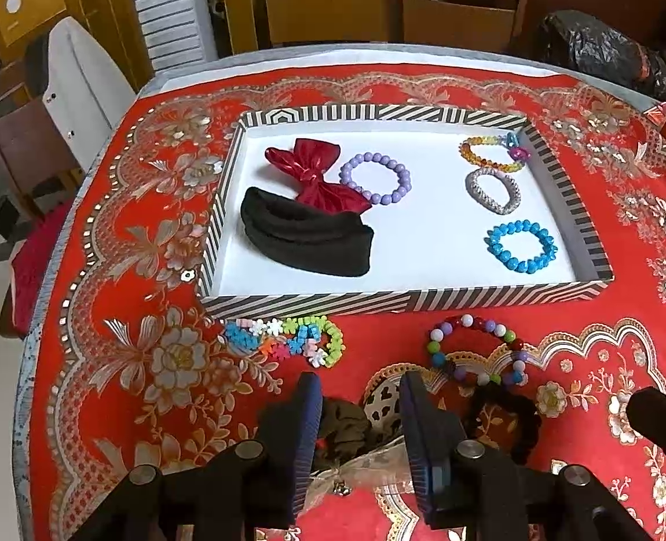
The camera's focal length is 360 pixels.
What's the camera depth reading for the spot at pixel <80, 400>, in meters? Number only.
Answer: 0.228
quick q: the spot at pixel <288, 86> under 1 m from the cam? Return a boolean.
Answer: True
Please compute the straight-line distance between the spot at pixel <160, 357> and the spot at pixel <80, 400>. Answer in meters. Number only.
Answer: 0.090
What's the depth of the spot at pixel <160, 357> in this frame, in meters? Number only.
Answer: 0.249
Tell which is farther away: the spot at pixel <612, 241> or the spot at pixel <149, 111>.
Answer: spot at pixel <149, 111>
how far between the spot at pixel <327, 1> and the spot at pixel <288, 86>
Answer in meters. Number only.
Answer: 0.580
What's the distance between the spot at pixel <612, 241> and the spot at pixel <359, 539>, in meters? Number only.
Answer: 0.371
